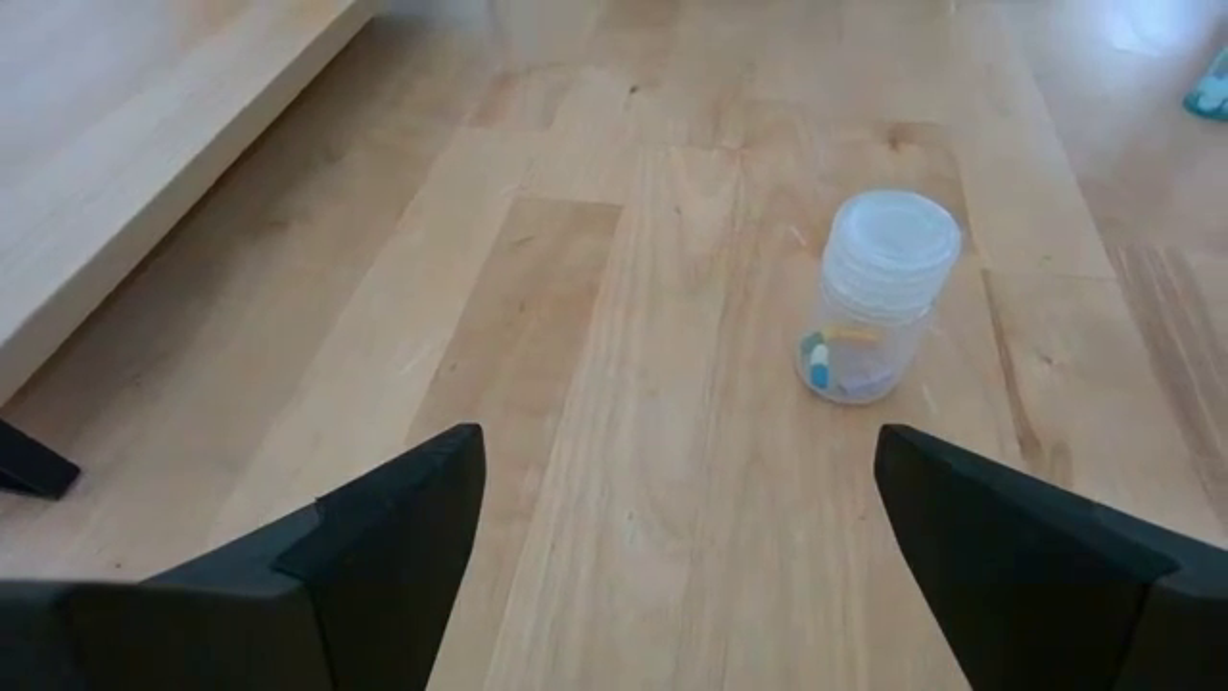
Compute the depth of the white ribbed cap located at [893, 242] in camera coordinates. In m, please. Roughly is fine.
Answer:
0.16
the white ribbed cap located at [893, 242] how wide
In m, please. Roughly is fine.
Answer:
0.03
